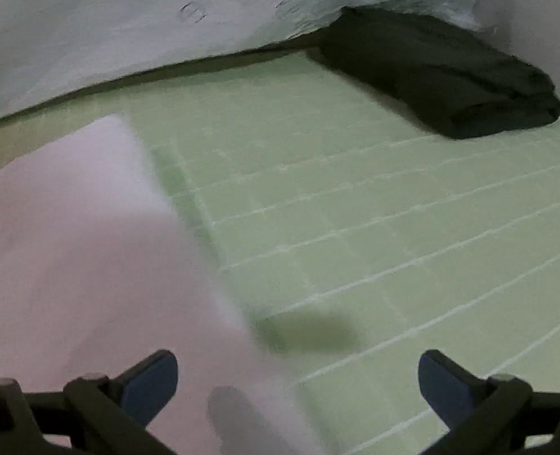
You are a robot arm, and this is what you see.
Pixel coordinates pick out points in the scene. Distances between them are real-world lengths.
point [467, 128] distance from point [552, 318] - 248mm
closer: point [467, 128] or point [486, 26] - point [467, 128]
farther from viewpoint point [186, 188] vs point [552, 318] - point [186, 188]
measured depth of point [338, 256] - 278mm
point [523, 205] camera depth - 327mm
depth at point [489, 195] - 336mm
